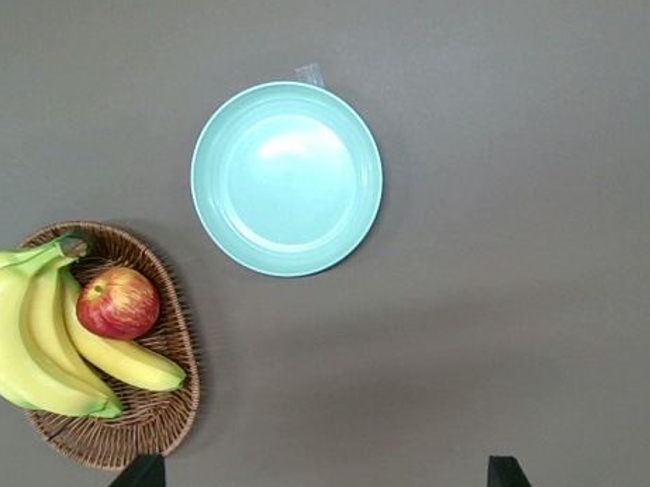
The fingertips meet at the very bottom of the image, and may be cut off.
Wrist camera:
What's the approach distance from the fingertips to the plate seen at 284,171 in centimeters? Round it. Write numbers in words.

Forty-two centimetres.

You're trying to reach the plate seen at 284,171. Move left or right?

Left.

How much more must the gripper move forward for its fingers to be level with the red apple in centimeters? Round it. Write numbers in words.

Thirty-seven centimetres.

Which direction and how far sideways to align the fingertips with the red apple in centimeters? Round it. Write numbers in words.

Twenty-three centimetres to the left.

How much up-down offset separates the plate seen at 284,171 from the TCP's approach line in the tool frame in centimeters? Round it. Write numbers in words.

Twelve centimetres up.

